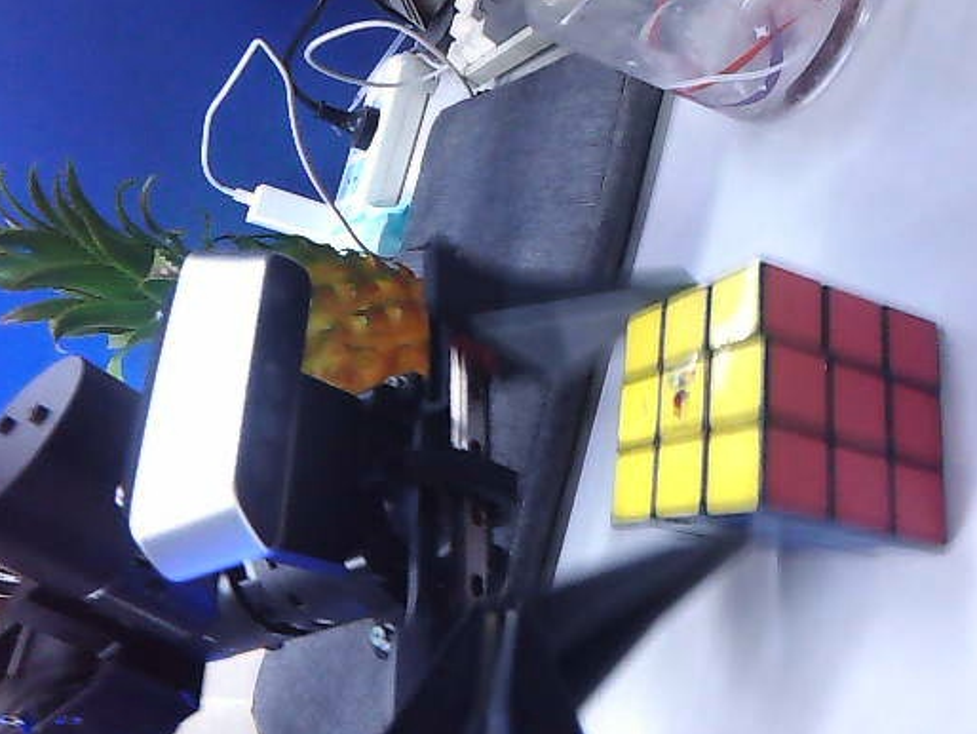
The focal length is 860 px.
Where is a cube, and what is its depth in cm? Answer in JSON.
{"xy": [784, 405], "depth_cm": 19.4}
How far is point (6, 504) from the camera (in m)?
0.237
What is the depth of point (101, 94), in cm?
73.6
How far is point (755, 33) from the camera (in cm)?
27.1
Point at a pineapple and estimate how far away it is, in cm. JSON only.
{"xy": [111, 272], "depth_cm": 37.3}
